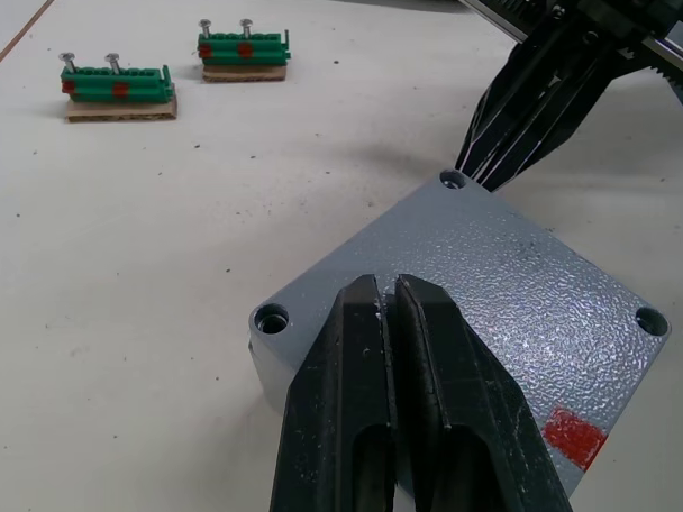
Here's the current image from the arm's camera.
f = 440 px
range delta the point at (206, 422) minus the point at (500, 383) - 0.07 m
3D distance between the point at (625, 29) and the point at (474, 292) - 0.11 m
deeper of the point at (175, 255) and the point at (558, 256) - the point at (175, 255)
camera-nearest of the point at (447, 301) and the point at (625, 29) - the point at (447, 301)
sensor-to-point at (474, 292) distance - 0.11 m
